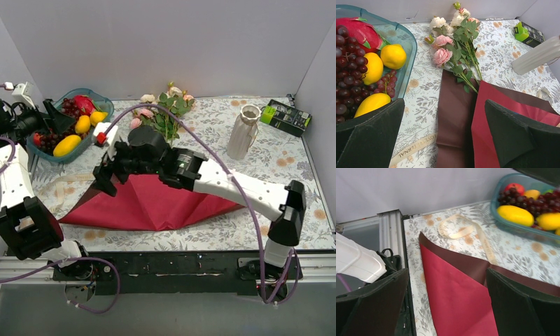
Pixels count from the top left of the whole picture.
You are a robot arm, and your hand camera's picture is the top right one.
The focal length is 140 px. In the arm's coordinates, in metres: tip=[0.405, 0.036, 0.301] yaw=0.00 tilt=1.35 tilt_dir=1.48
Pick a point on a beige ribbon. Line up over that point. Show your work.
Beige ribbon: at (411, 148)
Spot straight below the gripper: (406, 131)
Error right in the picture ≈ 0.017 m
Error up in the picture ≈ -0.043 m
Picture right, in the arm's axes = (cos(yaw), sin(yaw)) = (cos(0.00), sin(0.00)) = (1.000, 0.000)
Picture up, in the arm's axes = (-sin(yaw), cos(yaw)) = (0.000, 1.000)
Move = error right * picture right + error up * picture up = 0.017 * (1.000, 0.000) + (-0.043) * (0.000, 1.000) = (0.017, -0.043) m
Target = tip + move = (0.405, 0.036) + (0.017, -0.043) = (0.422, -0.007) m
Length of the move = sqrt(0.017^2 + (-0.043)^2) = 0.046 m
Lined up before moving (within 0.02 m)? 0.046 >= 0.02, so no
